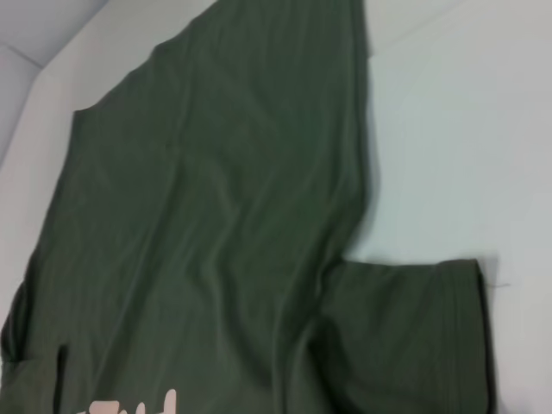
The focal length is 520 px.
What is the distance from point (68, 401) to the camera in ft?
1.585

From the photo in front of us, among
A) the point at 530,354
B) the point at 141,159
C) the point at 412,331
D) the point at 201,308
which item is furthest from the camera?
the point at 141,159

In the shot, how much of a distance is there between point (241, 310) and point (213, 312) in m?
0.030

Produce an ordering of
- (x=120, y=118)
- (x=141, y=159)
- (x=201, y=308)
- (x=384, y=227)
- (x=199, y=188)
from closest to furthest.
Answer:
(x=384, y=227), (x=201, y=308), (x=199, y=188), (x=141, y=159), (x=120, y=118)

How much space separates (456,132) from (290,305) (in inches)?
5.85

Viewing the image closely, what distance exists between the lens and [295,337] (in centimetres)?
32.4

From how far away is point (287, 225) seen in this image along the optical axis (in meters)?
0.376

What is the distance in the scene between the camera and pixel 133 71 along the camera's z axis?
2.489 feet

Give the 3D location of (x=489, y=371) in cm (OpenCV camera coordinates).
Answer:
(9.7, 7.5, 24.4)

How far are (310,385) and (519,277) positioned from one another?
0.420 ft

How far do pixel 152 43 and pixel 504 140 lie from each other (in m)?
0.593

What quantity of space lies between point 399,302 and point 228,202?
0.655ft

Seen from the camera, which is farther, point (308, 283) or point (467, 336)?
point (308, 283)

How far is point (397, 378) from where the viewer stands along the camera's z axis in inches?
10.63

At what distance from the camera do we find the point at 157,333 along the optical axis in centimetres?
43.2

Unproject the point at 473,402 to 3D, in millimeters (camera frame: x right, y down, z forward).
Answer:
(88, 88, 240)

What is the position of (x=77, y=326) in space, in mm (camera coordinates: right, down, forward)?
(-205, 118, 530)

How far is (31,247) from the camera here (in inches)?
28.77

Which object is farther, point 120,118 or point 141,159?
point 120,118

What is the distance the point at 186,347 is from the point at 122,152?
1.098 ft

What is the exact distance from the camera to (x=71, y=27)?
3.536 ft

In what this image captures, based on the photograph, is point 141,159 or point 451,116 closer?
point 451,116

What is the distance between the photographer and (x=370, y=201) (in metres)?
0.336
